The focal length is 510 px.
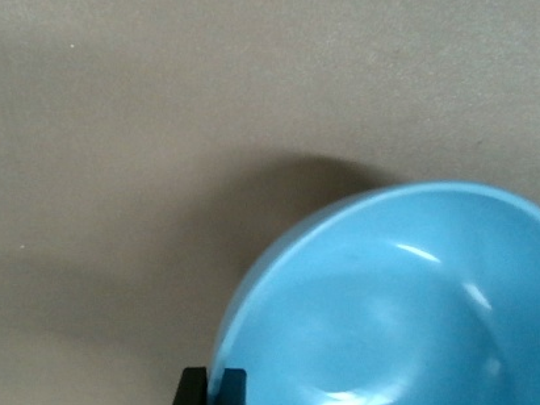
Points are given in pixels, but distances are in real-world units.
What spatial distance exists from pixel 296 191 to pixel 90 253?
0.280 feet

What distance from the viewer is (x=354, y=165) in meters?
0.201

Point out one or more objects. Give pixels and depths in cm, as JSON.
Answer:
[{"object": "bowl", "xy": [425, 341], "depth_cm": 20.5}]

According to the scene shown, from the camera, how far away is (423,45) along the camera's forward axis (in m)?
0.193

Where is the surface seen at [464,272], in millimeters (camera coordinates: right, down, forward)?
(75, 27, 199)

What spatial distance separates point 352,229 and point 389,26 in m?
0.075

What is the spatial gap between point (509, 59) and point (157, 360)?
0.185 meters

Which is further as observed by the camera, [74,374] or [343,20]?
[74,374]

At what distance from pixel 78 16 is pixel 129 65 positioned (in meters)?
0.023

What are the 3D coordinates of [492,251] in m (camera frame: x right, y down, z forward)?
(0.082, 0.018, 0.191)

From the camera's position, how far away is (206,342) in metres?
0.213

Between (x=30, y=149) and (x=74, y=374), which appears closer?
(x=30, y=149)

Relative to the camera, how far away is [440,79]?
19.7cm

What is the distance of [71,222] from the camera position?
194 mm

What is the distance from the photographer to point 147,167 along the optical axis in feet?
0.631

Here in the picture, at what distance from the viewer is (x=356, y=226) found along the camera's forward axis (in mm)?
188

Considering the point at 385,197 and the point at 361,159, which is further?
the point at 361,159

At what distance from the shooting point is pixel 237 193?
0.652 ft
